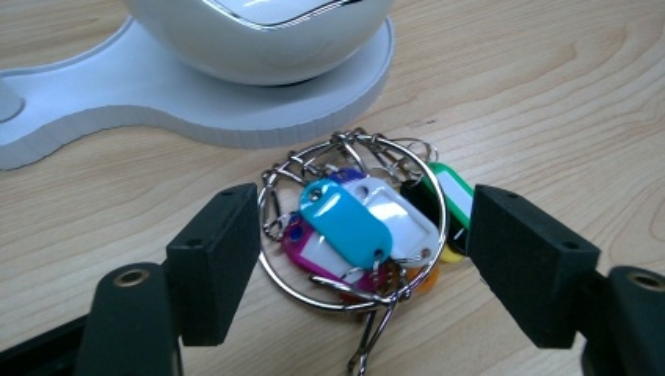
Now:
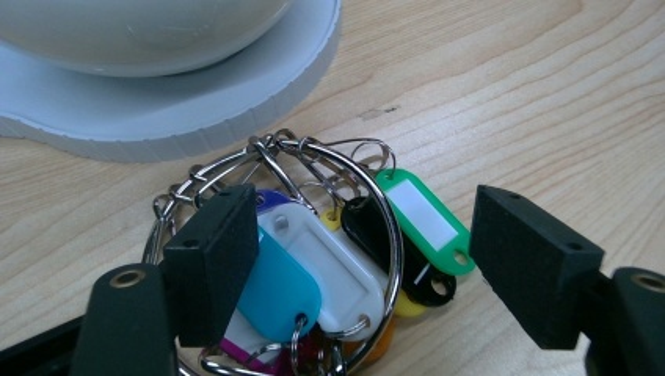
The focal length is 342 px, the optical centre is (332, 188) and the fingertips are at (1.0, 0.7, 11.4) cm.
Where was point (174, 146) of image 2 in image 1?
[275, 137]
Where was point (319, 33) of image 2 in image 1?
[379, 63]
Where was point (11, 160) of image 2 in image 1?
[149, 142]
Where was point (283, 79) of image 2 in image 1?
[354, 93]
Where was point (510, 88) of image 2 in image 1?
[521, 111]
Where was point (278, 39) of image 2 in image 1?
[351, 66]
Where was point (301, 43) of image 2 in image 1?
[367, 69]
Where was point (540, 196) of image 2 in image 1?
[544, 189]
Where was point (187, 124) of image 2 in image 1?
[286, 121]
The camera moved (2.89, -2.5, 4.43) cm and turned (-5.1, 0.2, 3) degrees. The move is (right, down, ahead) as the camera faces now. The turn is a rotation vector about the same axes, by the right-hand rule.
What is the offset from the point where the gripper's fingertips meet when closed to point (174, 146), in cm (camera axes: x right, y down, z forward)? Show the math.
In image 1: (275, 137)
Lens distortion: small
Without the rotation = (275, 137) rotated by (5.1, -0.2, -3) degrees = (269, 109)
Shift in x = 269 - 174 = 95 px
Pixels from centre = 269 - 332 = -63 px
Depth = (focal length · move right - pixels from centre · move ahead) / shift = (342 · 2.89 - (-63) · 4.43) / 95 = (988.38 - (-279.09)) / 95 = 1267.47 / 95 = 13.3 cm
Right of the camera = (x - centre x) · depth / focal length = (174 - 332) · 13.3 / 342 = -6.1 cm
Down from the camera = (y - centre y) · depth / focal length = (146 - 188) · 13.3 / 342 = -1.6 cm
From the fingertips = (right, down, depth) - fingertips = (-6.1, -1.6, 13.3) - (1.0, 0.7, 11.4) = (-7.1, -2.3, 1.9) cm
Between the fingers? no
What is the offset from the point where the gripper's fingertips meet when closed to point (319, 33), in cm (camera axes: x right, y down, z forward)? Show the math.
In image 1: (379, 63)
Lens distortion: small
Without the rotation = (379, 63) rotated by (5.1, -0.2, -3) degrees = (372, 25)
Shift in x = 372 - 319 = 53 px
Pixels from centre = 372 - 332 = 40 px
Depth = (focal length · move right - pixels from centre · move ahead) / shift = (342 · 2.89 - 40 · 4.43) / 53 = (988.38 - 177.2) / 53 = 811.18 / 53 = 15.3 cm
Right of the camera = (x - centre x) · depth / focal length = (319 - 332) · 15.3 / 342 = -0.6 cm
Down from the camera = (y - centre y) · depth / focal length = (33 - 188) · 15.3 / 342 = -6.9 cm
From the fingertips = (right, down, depth) - fingertips = (-0.6, -6.9, 15.3) - (1.0, 0.7, 11.4) = (-1.6, -7.6, 3.9) cm
Between the fingers? no
